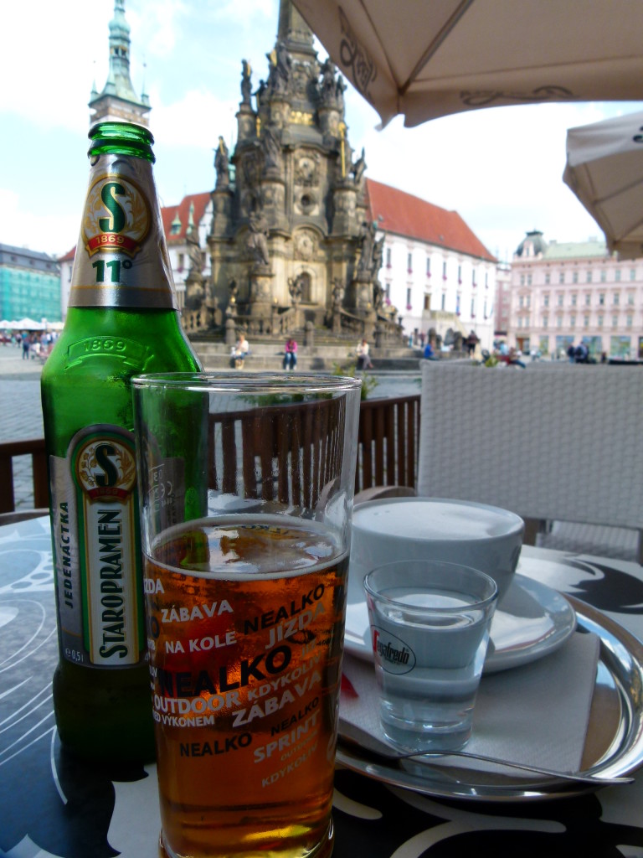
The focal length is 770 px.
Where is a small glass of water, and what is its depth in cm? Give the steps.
Pixel: (429, 648)
Edges: (427, 749), (430, 560)
Size in pixels = √((430 - 427)² + (749 - 560)²) = 189 px
Real size ≈ 7.2 cm
Distance = focal length × real size / size in pixels = 770 × 7.2 / 189 = 29.3 cm
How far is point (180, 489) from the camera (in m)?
0.249
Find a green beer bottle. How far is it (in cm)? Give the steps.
Pixel: (105, 448)
Edges: (93, 757), (122, 126)
Size in pixels = √((122 - 93)² + (757 - 126)²) = 632 px
Real size ≈ 25.4 cm
Distance = focal length × real size / size in pixels = 770 × 25.4 / 632 = 30.9 cm
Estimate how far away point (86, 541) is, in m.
0.298
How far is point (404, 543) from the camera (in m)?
0.363
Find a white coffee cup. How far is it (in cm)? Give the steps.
Pixel: (434, 537)
Edges: (352, 535), (522, 537)
Size in pixels = √((522 - 352)² + (537 - 535)²) = 170 px
Real size ≈ 8.3 cm
Distance = focal length × real size / size in pixels = 770 × 8.3 / 170 = 37.6 cm
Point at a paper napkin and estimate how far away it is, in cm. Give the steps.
Pixel: (509, 706)
Edges: (340, 704), (589, 706)
Size in pixels = √((589 - 340)² + (706 - 704)²) = 249 px
Real size ≈ 10.5 cm
Distance = focal length × real size / size in pixels = 770 × 10.5 / 249 = 32.5 cm
